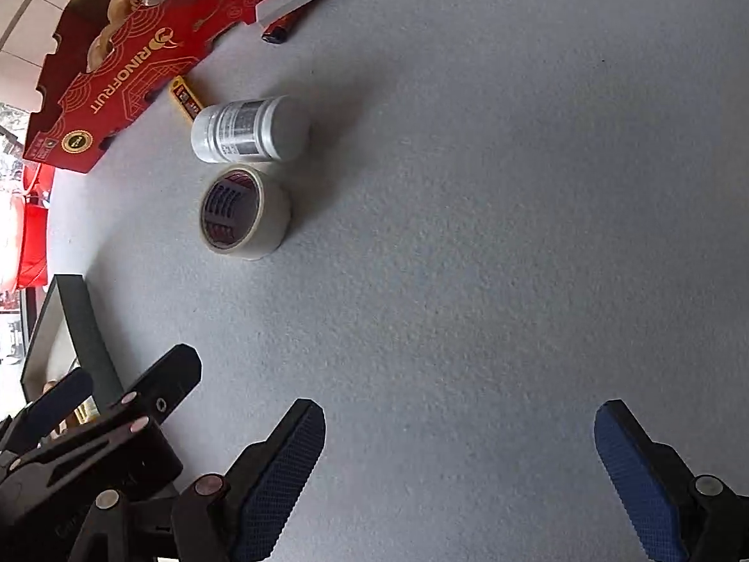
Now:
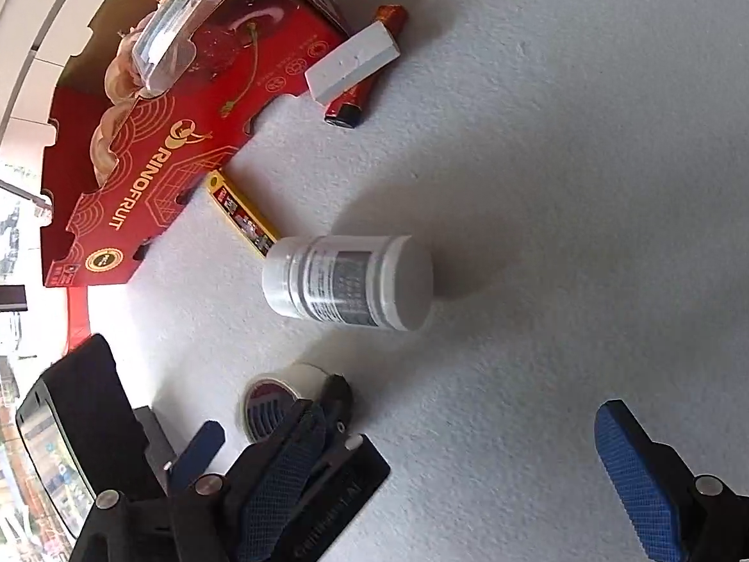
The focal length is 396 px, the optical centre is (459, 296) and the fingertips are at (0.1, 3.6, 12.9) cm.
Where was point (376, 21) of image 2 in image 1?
out of view
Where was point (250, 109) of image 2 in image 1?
[214, 29]
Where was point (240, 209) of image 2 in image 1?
[191, 99]
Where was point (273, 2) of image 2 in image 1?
out of view
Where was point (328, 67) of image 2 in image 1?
[271, 2]
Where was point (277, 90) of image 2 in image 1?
[234, 16]
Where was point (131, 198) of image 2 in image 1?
[112, 86]
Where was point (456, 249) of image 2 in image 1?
[329, 120]
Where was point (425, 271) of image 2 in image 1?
[303, 131]
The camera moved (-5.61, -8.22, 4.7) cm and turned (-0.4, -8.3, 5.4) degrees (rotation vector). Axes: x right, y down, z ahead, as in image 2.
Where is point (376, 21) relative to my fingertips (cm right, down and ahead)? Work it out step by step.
In image 1: out of view, so can't triangulate
Depth by eye ≈ 16.2 cm
Right of the camera ≈ -4.2 cm
Down from the camera ≈ -14.0 cm
Offset = (right, down, depth) - fingertips = (-4.2, -14.0, 16.2) - (0.1, 3.6, 12.9) = (-4.3, -17.6, 3.3) cm
Between the fingers? no
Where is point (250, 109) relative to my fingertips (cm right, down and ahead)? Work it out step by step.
In image 1: (214, 29)
Lens distortion: too large to triangulate
Depth by eye ≈ 18.4 cm
Right of the camera ≈ -11.9 cm
Down from the camera ≈ -10.7 cm
Offset = (right, down, depth) - fingertips = (-11.9, -10.7, 18.4) - (0.1, 3.6, 12.9) = (-12.0, -14.3, 5.5) cm
Between the fingers? no
